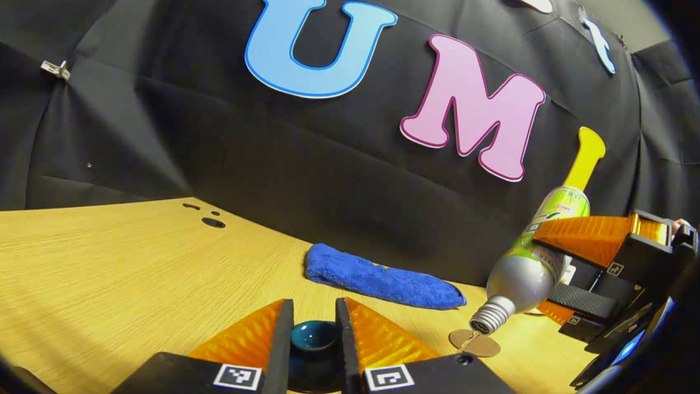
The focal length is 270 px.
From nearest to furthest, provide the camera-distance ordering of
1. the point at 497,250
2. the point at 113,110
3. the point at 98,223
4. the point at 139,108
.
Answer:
the point at 98,223 → the point at 113,110 → the point at 139,108 → the point at 497,250

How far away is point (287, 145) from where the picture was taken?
0.56 metres

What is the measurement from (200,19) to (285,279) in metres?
0.74

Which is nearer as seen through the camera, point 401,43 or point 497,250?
point 401,43

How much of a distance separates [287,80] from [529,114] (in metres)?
0.63

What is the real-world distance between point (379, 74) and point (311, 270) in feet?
1.61

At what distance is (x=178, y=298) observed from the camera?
20.5 cm

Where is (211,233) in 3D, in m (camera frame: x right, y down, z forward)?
(-0.259, 0.082, 0.442)

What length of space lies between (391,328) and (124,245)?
1.092 ft

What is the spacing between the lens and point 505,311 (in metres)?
0.18

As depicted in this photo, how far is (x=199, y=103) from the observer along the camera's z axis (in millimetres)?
523

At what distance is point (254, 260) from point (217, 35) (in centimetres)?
61.4

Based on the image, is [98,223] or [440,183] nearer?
[98,223]

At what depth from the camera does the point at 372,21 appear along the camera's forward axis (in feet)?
1.70

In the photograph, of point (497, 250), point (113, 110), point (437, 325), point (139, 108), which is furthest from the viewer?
point (497, 250)

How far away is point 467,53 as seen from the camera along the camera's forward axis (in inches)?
21.13

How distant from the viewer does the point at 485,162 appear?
57.0 cm

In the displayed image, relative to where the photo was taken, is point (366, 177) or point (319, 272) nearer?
point (319, 272)

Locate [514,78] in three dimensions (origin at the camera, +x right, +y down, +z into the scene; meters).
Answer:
(0.461, -0.348, 0.545)

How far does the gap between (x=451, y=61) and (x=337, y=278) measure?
1.994ft

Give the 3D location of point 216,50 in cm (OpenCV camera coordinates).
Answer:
(-31.9, -41.1, 49.3)

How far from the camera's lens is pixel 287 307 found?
0.13m

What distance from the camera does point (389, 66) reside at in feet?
1.77
